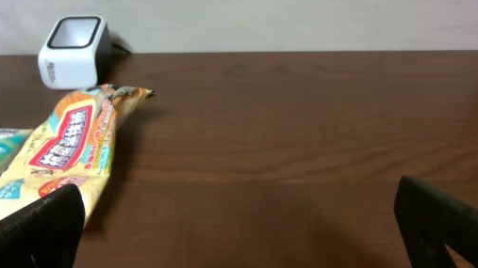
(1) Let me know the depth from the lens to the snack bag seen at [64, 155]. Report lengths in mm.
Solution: about 305 mm
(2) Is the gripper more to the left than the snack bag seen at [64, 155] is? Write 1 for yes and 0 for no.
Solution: 0
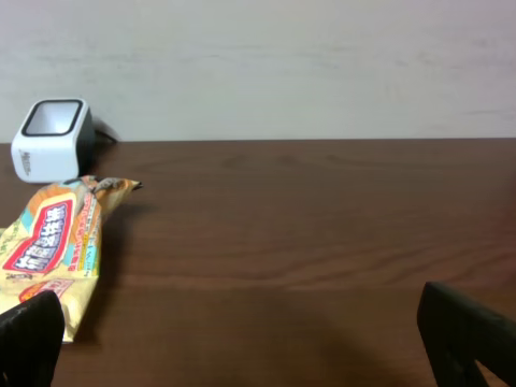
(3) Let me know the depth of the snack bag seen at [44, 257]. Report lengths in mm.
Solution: about 307 mm
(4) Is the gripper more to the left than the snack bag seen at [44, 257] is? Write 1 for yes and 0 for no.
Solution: 0
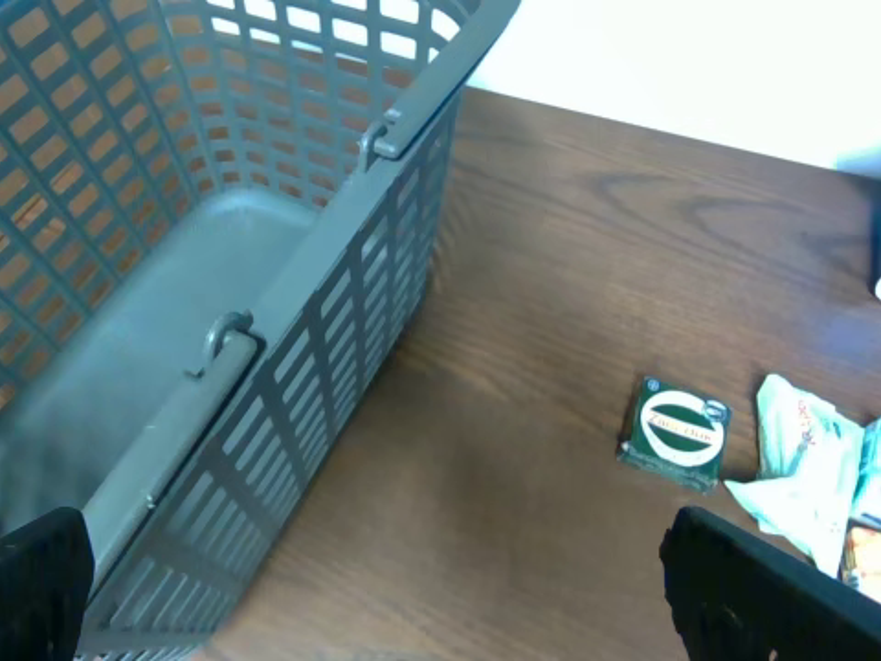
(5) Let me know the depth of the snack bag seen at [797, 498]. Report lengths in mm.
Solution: about 386 mm
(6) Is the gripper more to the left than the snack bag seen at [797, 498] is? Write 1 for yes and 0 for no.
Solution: 1
